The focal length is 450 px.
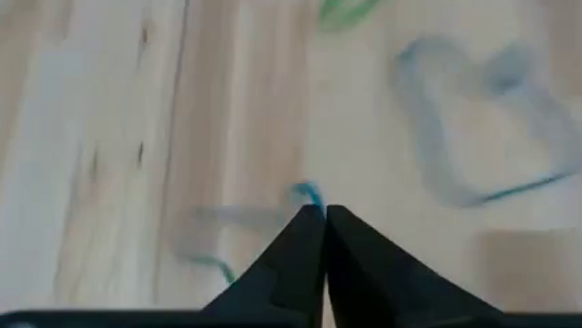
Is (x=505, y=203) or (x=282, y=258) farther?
(x=505, y=203)

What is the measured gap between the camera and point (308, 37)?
0.272m

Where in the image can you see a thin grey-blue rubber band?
[305,192]

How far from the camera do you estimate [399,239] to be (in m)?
0.231

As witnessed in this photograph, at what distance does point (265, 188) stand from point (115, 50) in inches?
5.25

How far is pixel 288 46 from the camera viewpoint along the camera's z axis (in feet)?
0.888

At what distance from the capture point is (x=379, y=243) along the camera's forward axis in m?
0.084

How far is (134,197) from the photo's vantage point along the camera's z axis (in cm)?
24.7

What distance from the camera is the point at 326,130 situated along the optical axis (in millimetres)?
252

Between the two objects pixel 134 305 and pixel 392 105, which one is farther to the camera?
pixel 392 105

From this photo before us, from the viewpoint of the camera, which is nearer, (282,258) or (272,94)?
(282,258)

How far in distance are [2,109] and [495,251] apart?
29.4cm

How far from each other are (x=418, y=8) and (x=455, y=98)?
0.064 metres

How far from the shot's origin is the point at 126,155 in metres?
0.255

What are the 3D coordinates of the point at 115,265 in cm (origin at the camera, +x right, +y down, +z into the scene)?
(-9.3, 5.3, 23.6)

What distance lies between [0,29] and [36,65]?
0.138 feet

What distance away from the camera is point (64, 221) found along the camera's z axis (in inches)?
9.65

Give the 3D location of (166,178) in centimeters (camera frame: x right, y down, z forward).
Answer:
(-7.0, 0.8, 24.9)
